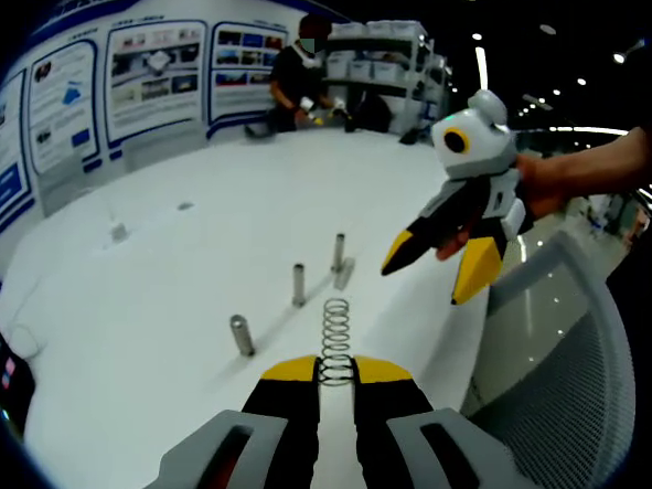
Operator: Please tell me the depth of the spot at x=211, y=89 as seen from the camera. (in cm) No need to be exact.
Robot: about 166 centimeters
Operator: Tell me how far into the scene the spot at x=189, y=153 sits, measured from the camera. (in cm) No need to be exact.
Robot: about 88 centimeters
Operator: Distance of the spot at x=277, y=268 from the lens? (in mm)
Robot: about 323 millimeters
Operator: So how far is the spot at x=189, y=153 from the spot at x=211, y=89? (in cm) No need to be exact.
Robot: about 139 centimeters
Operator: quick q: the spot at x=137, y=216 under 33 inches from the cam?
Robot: yes
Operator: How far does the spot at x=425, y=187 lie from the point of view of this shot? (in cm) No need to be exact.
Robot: about 67 centimeters
